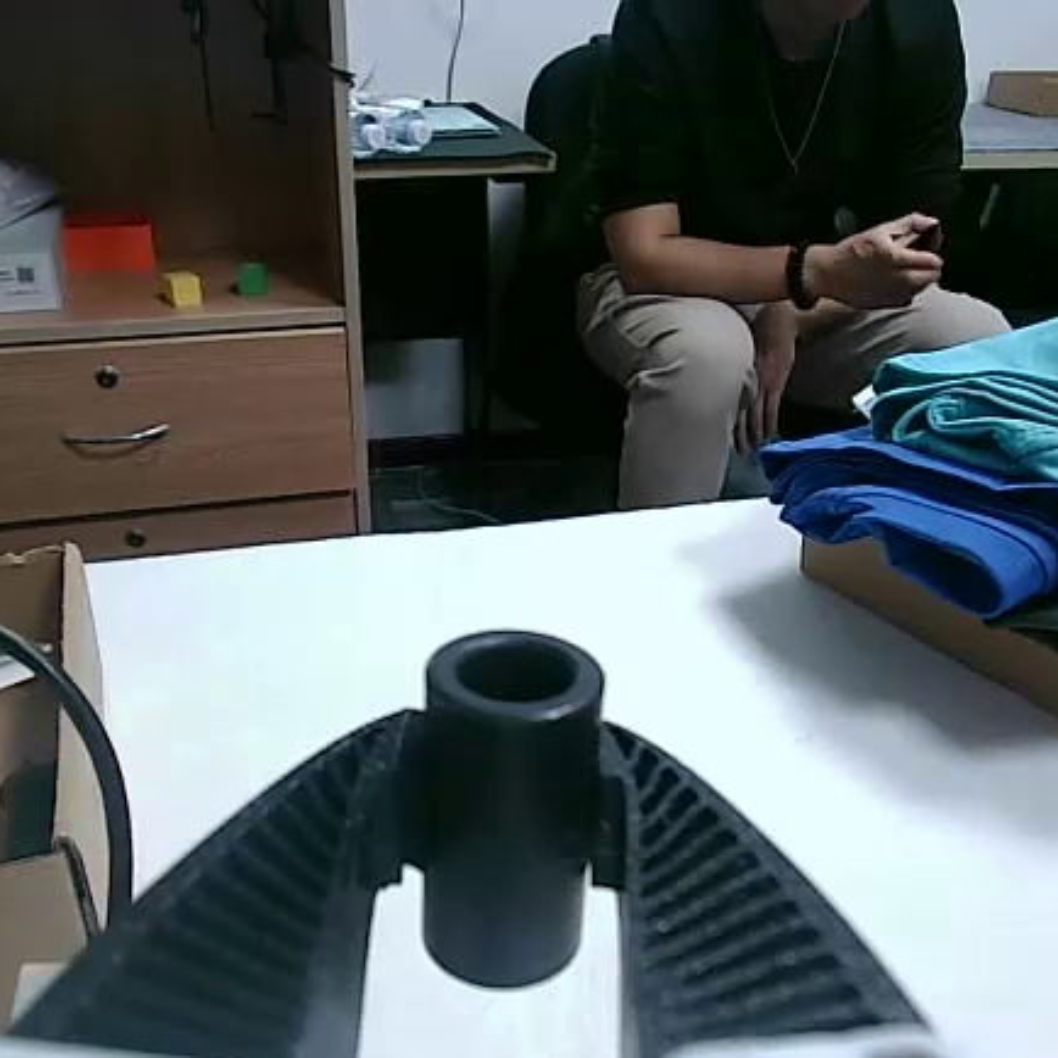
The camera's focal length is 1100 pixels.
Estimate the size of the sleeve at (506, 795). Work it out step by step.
True size ~ 4.3 cm
Opposite edges: (501, 988), (512, 633)
Size in pixels = sqrt((512 - 501)**2 + (988 - 633)**2) = 355 px
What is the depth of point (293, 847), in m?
0.107
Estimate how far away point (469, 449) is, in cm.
183.9
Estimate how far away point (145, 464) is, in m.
1.070
